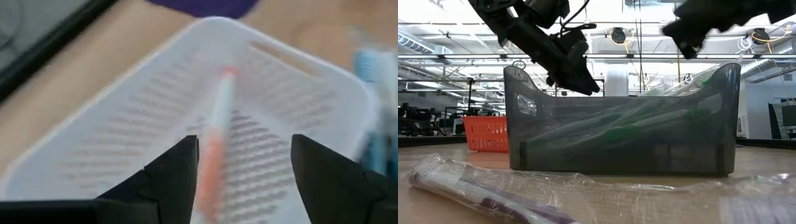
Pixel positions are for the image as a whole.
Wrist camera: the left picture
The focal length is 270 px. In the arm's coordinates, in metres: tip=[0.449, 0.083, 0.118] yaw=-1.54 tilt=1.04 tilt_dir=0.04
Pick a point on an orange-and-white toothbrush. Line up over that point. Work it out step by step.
Orange-and-white toothbrush: at (216, 140)
Spot straight below the gripper: (236, 222)
Offset right in the picture ≈ -0.015 m
Offset up in the picture ≈ 0.066 m
Picture right, in the arm's axes = (cos(yaw), sin(yaw)) = (cos(-1.54), sin(-1.54)) = (0.031, -1.000)
Picture up, in the arm's axes = (-sin(yaw), cos(yaw)) = (1.000, 0.031)
Move = offset right × picture right + offset up × picture up = -0.015 × (0.031, -1.000) + 0.066 × (1.000, 0.031) = (0.066, 0.017) m
Goal = tip + move = (0.449, 0.083) + (0.066, 0.017) = (0.515, 0.100) m
Length of the move = √(0.066² + 0.017²) = 0.068 m
Lined up before moving (within 0.02 m)? 0.068 ≥ 0.02, so no
